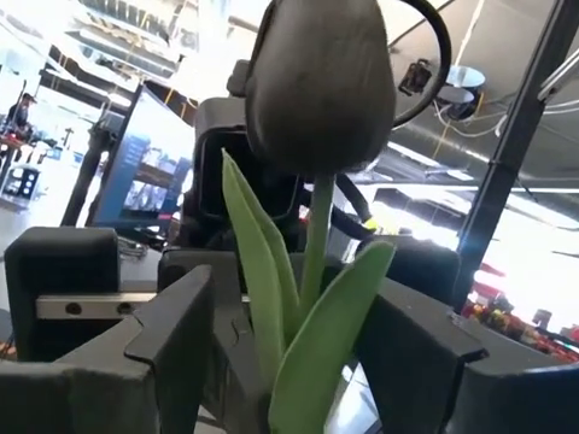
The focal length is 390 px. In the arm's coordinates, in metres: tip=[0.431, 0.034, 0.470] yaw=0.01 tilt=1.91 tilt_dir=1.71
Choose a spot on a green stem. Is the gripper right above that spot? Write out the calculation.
Green stem: pixel (320, 206)
Where the gripper would land: (244, 383)
Gap right in the picture ≈ -0.001 m
Gap up in the picture ≈ -0.026 m (measured in the arm's xy plane; from this camera angle, the point appears above the landing spot)
Picture right, in the arm's axes = (cos(yaw), sin(yaw)) = (cos(0.01), sin(0.01)) = (1.000, 0.010)
Picture up, in the arm's axes = (-sin(yaw), cos(yaw)) = (-0.010, 1.000)
Move = gap right * picture right + gap up * picture up = -0.001 * (1.000, 0.010) + (-0.026) * (-0.010, 1.000) = (-0.001, -0.026) m
New position = tip + move = (0.431, 0.034) + (-0.001, -0.026) = (0.430, 0.008) m
Distance to move = sqrt((-0.001)^2 + (-0.026)^2) = 0.026 m
Lined up (within 0.02 m)? 0.026 >= 0.02, so no
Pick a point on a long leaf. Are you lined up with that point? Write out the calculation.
Long leaf: pixel (323, 344)
Where the gripper would land: (244, 383)
Gap right in the picture ≈ 0.009 m
Gap up in the picture ≈ -0.027 m (measured in the arm's xy plane; from this camera angle, the point appears above the landing spot)
Picture right, in the arm's axes = (cos(yaw), sin(yaw)) = (cos(0.01), sin(0.01)) = (1.000, 0.010)
Picture up, in the arm's axes = (-sin(yaw), cos(yaw)) = (-0.010, 1.000)
Move = gap right * picture right + gap up * picture up = 0.009 * (1.000, 0.010) + (-0.027) * (-0.010, 1.000) = (0.009, -0.027) m
New position = tip + move = (0.431, 0.034) + (0.009, -0.027) = (0.440, 0.007) m
Distance to move = sqrt(0.009^2 + (-0.027)^2) = 0.028 m
Lined up (within 0.02 m)? 0.028 >= 0.02, so no
